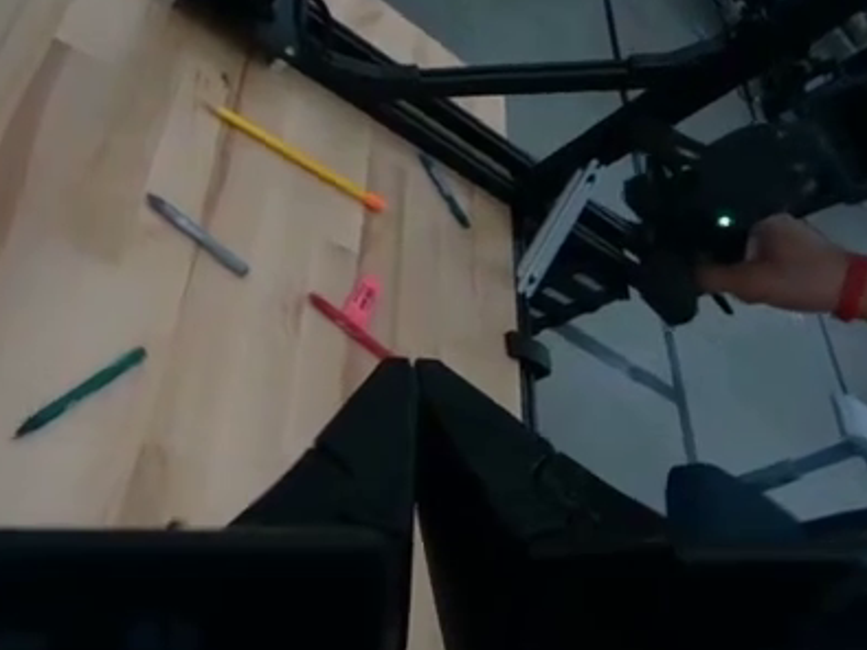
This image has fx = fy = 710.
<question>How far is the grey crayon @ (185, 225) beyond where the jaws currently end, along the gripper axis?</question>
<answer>382 mm</answer>
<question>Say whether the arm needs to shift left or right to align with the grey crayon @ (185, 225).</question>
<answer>left</answer>
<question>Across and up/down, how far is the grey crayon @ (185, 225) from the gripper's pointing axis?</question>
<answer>left: 132 mm / down: 80 mm</answer>
